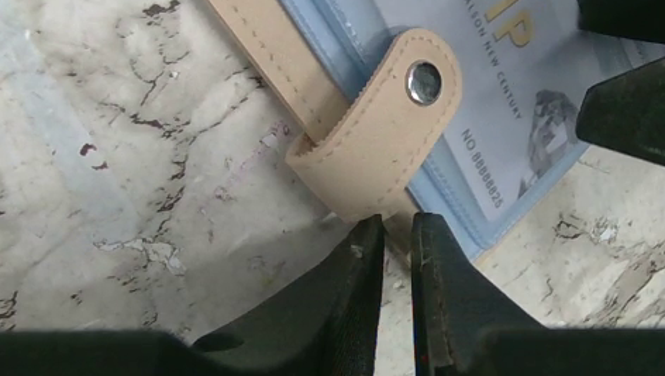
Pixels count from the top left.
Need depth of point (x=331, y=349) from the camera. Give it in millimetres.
73
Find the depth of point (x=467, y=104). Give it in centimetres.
14.4
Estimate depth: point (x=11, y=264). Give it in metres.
0.128
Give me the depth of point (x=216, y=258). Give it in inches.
5.6
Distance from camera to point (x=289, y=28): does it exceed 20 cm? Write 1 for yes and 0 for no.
0
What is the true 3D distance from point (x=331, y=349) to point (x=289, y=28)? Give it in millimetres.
77
